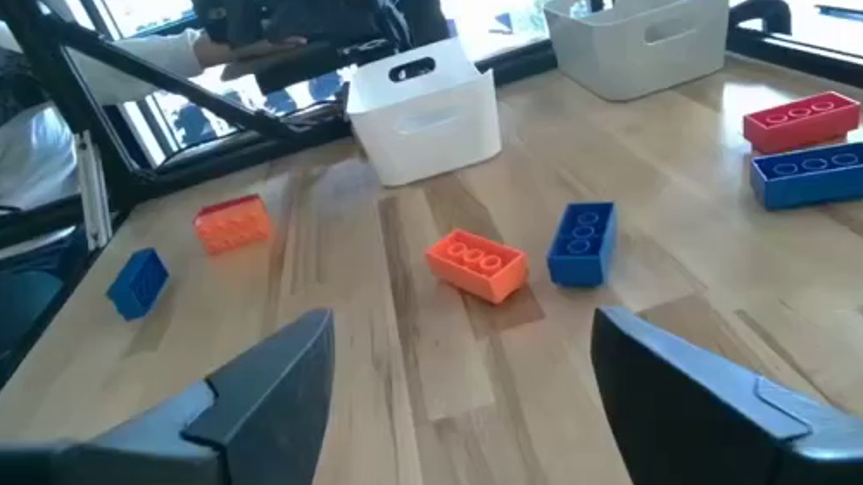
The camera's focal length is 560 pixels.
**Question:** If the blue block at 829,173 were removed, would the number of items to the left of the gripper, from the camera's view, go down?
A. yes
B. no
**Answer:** B

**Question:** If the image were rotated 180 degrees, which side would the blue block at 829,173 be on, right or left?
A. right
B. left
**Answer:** B

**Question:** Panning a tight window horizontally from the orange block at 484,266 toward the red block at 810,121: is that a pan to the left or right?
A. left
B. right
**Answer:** B

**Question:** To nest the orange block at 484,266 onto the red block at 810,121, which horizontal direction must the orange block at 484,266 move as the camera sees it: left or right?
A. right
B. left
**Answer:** A

